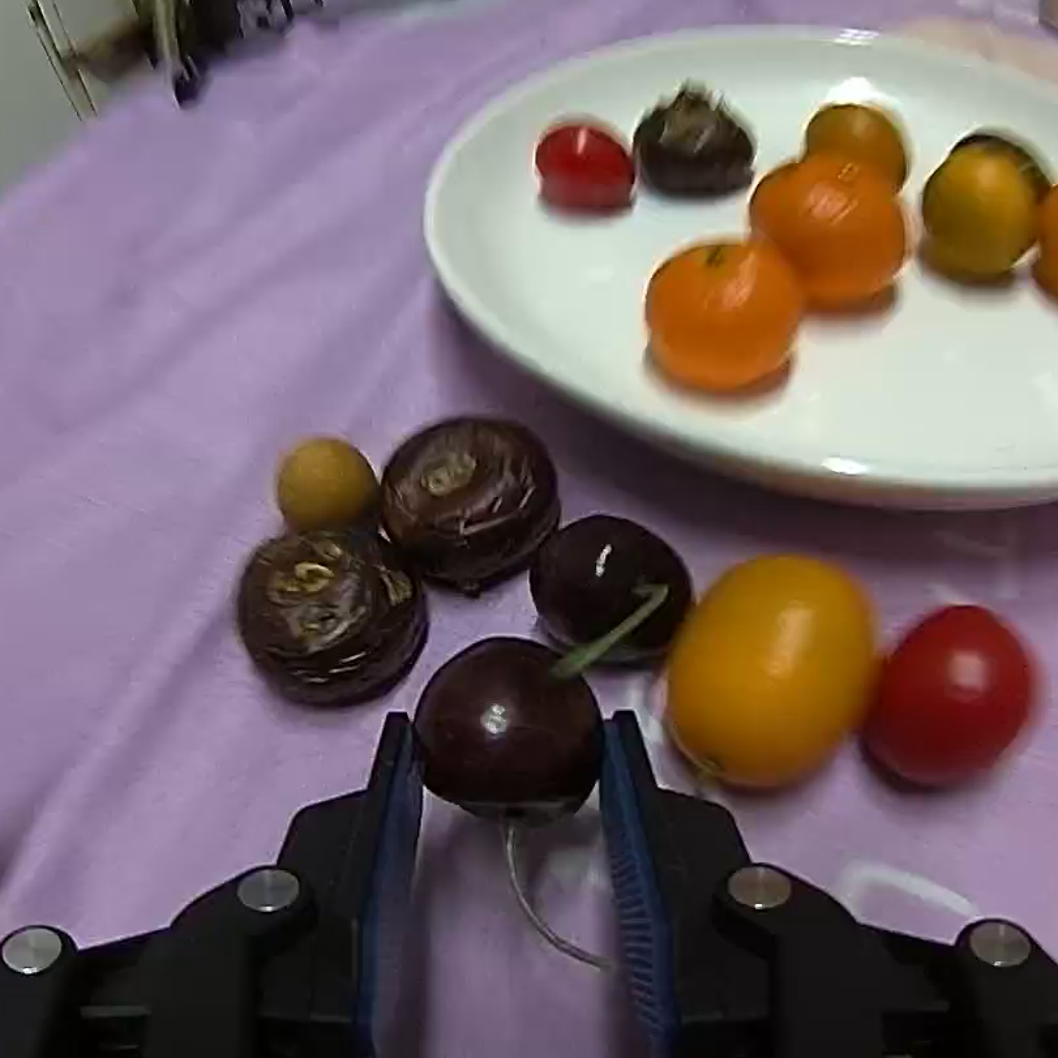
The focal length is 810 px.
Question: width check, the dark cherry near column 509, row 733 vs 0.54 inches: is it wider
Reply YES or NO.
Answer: YES

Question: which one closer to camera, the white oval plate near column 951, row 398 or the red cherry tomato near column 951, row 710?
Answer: the red cherry tomato

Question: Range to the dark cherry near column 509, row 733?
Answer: 4.3 inches

